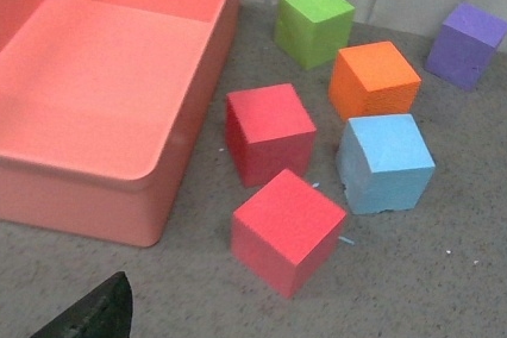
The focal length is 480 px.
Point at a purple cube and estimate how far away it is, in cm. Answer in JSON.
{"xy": [470, 35], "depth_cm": 50.2}
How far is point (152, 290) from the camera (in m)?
0.351
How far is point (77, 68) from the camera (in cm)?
48.5
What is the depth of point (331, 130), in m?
0.475
